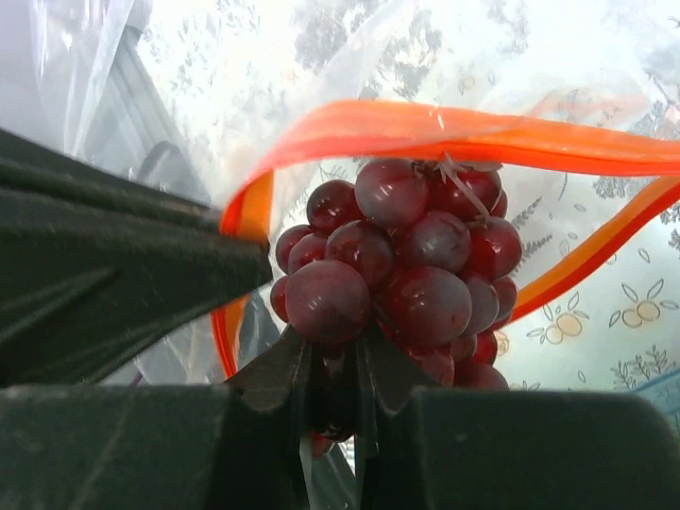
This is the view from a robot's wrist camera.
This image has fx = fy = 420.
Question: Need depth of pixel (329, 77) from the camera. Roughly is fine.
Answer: I'd say 32 centimetres.

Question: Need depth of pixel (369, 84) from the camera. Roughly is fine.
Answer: I'd say 30 centimetres.

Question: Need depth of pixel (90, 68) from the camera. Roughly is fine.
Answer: I'd say 55 centimetres.

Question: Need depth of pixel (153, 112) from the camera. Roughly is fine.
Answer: I'd say 49 centimetres.

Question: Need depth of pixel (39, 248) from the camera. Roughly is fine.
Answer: I'd say 8 centimetres.

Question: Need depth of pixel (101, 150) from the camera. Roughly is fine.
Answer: I'd say 57 centimetres.

